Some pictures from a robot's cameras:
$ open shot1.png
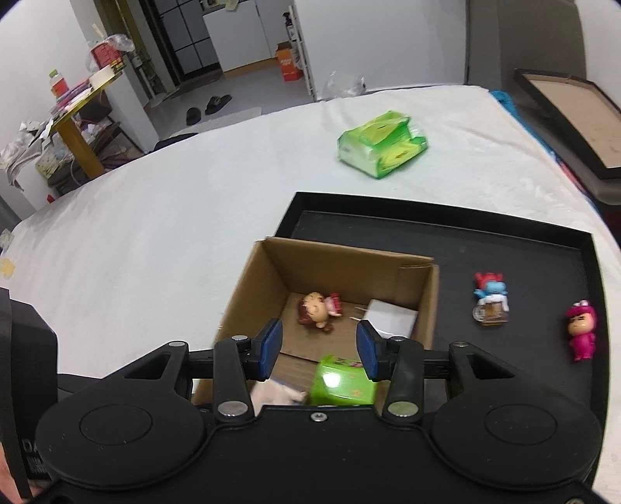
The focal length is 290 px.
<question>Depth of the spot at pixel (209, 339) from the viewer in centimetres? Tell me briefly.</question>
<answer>31.6 cm or so.</answer>
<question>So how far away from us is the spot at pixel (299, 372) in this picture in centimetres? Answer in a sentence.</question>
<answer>The depth is 27.3 cm.</answer>
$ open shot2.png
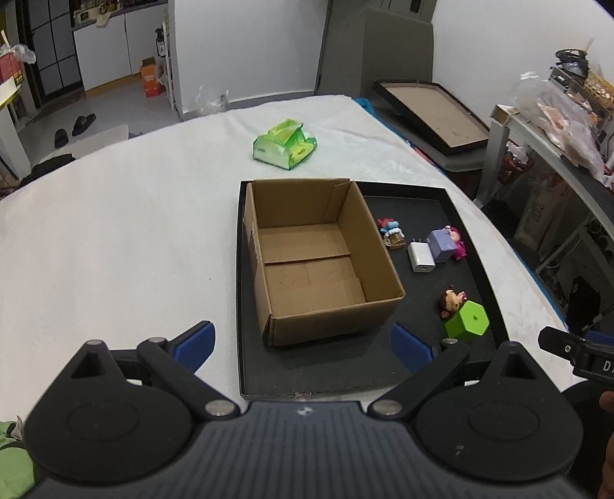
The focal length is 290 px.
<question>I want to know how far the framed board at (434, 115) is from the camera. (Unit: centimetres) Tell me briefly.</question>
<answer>Around 83.8 cm.</answer>
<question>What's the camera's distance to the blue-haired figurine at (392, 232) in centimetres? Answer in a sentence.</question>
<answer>That's 46.7 cm.</answer>
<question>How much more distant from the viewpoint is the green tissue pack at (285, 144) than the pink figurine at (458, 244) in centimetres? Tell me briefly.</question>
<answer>About 12.4 cm.</answer>
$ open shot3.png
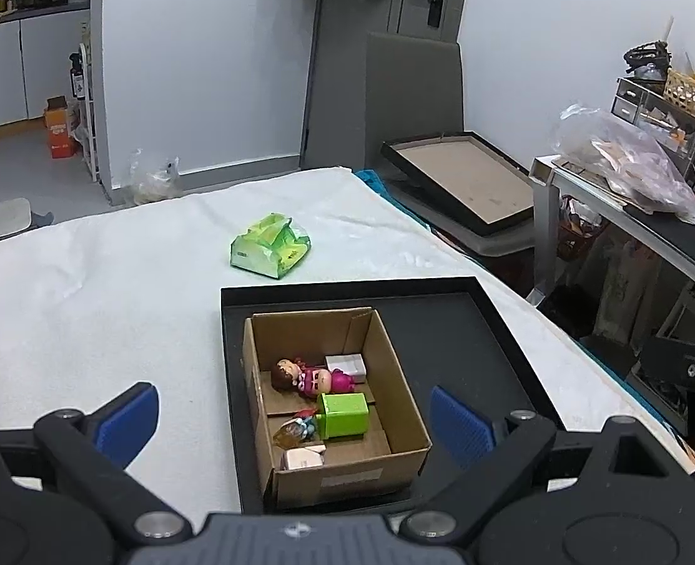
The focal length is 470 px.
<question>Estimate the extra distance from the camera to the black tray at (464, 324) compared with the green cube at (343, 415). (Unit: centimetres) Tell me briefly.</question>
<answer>Close to 22.8 cm.</answer>
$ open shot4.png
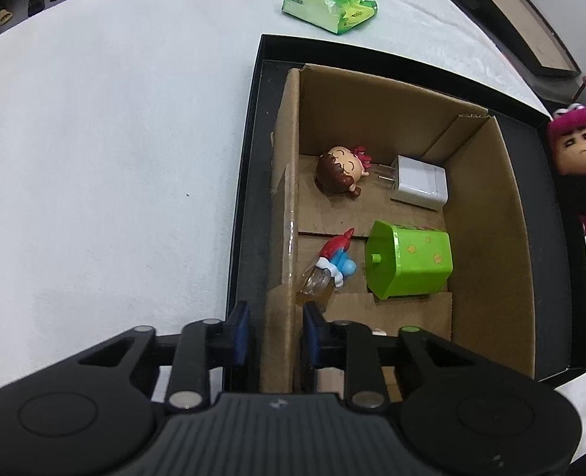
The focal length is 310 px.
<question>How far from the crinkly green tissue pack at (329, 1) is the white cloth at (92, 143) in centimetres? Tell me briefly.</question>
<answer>roughly 32.7 cm</answer>
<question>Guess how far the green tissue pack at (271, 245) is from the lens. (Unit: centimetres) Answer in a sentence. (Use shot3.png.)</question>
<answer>Its depth is about 76.5 cm.</answer>
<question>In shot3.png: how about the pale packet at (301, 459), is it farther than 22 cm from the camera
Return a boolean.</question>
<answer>True</answer>
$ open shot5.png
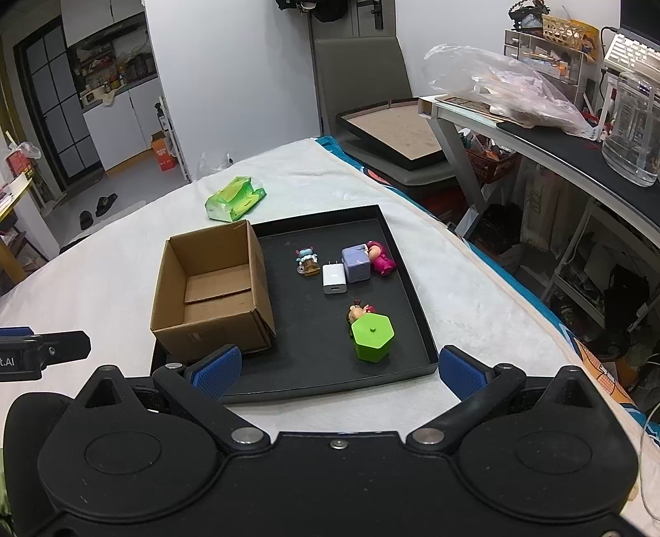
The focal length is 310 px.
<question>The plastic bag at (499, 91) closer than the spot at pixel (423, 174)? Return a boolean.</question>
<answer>True</answer>
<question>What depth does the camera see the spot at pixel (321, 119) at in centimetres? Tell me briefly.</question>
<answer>Approximately 190.2 cm.</answer>
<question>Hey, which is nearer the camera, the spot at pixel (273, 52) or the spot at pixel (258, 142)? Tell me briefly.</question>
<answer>Looks like the spot at pixel (273, 52).</answer>
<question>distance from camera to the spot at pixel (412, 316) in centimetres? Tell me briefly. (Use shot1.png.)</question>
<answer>Approximately 26.1 cm.</answer>
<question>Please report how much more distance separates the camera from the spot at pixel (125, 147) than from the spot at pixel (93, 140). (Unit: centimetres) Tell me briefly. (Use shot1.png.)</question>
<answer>About 33.3 cm further away.</answer>
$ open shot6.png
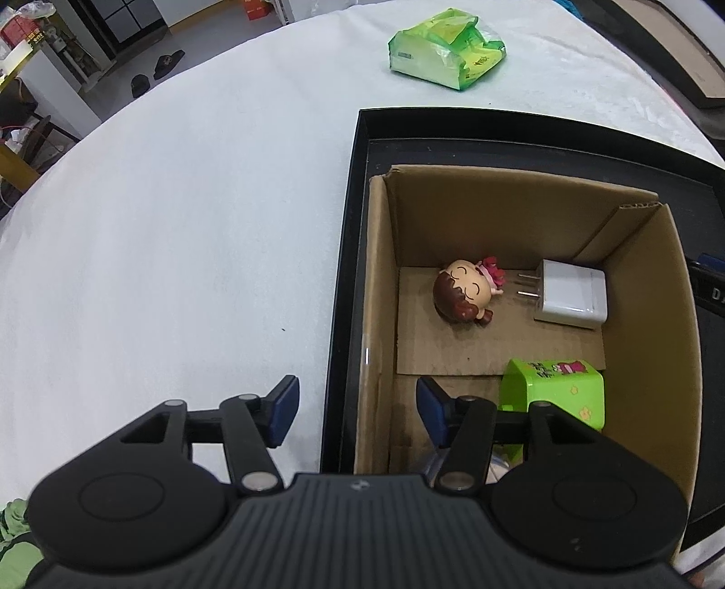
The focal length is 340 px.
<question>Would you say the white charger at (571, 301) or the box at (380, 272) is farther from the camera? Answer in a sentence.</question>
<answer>That's the white charger.</answer>
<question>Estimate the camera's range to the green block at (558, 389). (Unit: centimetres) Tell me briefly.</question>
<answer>Depth: 14.2 cm.</answer>
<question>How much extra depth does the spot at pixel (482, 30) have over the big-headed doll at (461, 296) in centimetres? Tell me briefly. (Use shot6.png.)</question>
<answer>12.9 cm, approximately.</answer>
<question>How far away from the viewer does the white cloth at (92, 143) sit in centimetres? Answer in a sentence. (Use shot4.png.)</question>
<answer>The camera is 24.4 cm from the white cloth at (92, 143).</answer>
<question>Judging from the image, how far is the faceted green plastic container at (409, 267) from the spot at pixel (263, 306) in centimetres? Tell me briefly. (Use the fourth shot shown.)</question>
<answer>About 10.3 cm, straight-line.</answer>
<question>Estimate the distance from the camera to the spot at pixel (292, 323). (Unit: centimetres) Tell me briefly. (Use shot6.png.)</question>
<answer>Looks like 23.0 cm.</answer>
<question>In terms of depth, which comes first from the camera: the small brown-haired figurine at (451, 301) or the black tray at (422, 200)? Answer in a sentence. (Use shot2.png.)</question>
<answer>It looks like the small brown-haired figurine is nearer.</answer>
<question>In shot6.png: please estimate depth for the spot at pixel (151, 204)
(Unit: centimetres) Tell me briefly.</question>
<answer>Around 30.8 cm.</answer>
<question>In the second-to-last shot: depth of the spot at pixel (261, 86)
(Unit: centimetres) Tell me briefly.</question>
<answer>Close to 156.6 cm.</answer>
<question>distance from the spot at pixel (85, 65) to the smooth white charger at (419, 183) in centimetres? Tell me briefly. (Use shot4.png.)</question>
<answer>Roughly 40.1 cm.</answer>
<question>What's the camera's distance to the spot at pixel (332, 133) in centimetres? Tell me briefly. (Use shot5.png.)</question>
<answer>102.6 cm, roughly.</answer>
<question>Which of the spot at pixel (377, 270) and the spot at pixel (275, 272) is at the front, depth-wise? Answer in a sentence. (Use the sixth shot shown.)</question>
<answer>The spot at pixel (377, 270) is in front.</answer>
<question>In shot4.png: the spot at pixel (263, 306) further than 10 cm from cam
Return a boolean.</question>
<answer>True</answer>
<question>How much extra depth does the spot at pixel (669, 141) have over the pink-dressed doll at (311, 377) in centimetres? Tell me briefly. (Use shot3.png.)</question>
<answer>19.3 cm.</answer>
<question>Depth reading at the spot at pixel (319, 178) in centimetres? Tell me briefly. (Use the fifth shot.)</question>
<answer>Somewhere near 78.4 cm.</answer>
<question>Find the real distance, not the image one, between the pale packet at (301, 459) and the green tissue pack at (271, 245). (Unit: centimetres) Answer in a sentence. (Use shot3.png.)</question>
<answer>They're about 41.1 cm apart.</answer>
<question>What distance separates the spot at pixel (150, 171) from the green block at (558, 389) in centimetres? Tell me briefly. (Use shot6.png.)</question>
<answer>Roughly 44.7 cm in a straight line.</answer>
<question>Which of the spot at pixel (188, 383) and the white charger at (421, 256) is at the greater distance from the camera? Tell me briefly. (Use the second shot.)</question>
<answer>Looks like the white charger at (421, 256).</answer>
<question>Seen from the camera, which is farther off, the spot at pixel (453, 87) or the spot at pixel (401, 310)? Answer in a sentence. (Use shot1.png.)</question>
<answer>The spot at pixel (453, 87) sits farther back.</answer>
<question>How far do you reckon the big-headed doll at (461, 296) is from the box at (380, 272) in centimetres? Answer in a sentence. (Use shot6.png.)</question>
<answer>They're about 7.1 cm apart.</answer>
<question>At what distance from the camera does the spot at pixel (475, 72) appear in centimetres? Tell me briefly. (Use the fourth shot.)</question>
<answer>Around 37.6 cm.</answer>
